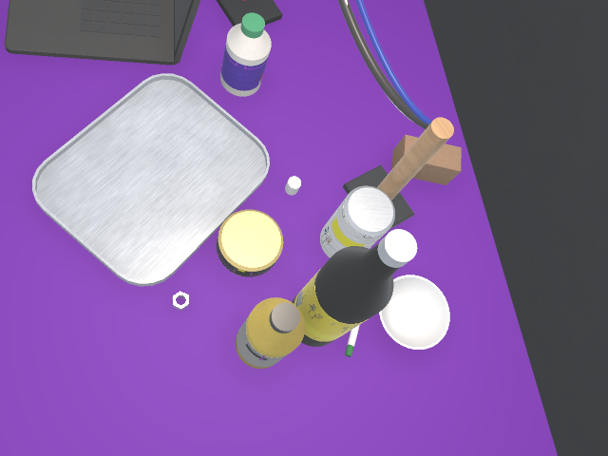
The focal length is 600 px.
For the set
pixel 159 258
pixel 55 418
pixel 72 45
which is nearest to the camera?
pixel 55 418

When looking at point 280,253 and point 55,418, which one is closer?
point 55,418

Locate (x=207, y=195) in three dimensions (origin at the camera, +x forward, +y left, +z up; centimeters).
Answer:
(80.8, 13.1, 4.4)

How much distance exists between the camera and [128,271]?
2.456 feet

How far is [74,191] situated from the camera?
0.768 metres

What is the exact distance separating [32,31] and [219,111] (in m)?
0.277

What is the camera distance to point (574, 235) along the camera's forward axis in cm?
102.0

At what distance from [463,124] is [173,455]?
3.103 feet

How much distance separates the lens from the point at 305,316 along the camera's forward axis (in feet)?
2.281

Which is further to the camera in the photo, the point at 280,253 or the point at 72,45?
the point at 72,45

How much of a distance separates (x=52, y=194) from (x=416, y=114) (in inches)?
18.31

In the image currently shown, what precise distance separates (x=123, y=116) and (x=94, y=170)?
0.295ft

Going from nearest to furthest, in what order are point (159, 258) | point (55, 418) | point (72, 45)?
1. point (55, 418)
2. point (159, 258)
3. point (72, 45)

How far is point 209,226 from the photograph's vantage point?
2.603ft

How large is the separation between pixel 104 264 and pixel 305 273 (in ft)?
0.852

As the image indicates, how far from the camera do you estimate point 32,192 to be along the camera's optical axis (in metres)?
0.758

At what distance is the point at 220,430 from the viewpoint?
711mm

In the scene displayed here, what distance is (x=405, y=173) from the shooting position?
751 mm

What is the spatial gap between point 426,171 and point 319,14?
318mm

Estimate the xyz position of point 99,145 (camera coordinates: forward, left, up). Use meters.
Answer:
(0.797, 0.274, 0.110)

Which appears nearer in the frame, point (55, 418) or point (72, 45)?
point (55, 418)

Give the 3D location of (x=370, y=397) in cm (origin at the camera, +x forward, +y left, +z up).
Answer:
(76.7, -8.6, -21.8)

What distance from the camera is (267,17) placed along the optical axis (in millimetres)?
920
